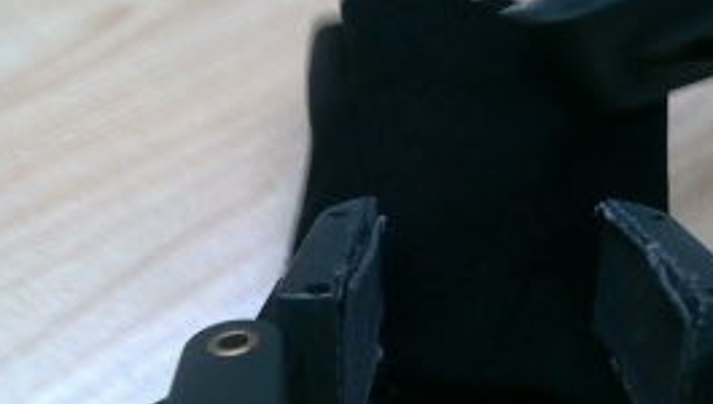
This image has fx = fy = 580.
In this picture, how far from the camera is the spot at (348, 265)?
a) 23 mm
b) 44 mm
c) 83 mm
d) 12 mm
c
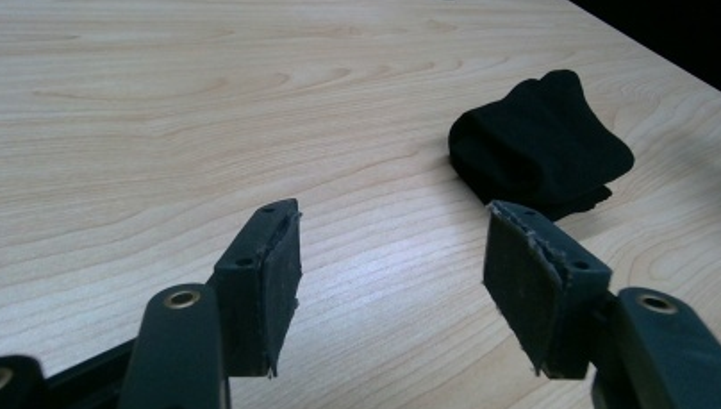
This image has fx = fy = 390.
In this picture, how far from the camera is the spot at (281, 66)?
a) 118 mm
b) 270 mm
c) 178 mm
b
